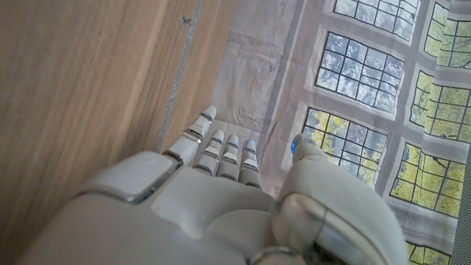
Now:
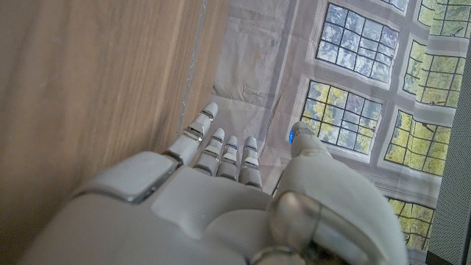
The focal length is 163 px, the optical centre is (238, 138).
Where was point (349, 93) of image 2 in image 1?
[350, 122]
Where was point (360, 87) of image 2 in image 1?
[363, 116]
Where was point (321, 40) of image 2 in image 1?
[320, 67]
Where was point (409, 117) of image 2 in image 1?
[417, 150]
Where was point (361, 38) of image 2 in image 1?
[364, 67]
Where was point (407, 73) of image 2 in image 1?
[414, 104]
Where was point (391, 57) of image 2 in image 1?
[396, 86]
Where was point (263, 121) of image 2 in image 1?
[258, 146]
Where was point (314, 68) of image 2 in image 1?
[313, 95]
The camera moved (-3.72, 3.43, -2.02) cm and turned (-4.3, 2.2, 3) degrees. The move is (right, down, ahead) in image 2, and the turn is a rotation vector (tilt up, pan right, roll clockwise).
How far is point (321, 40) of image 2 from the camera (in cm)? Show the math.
Match in image 1: (320, 67)
Lens distortion: small, but non-square pixels can throw off triangulation
Depth ~ 50.8 cm
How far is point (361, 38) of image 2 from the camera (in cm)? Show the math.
Match in image 1: (364, 67)
Lens distortion: small, but non-square pixels can throw off triangulation
Depth ~ 52.0 cm
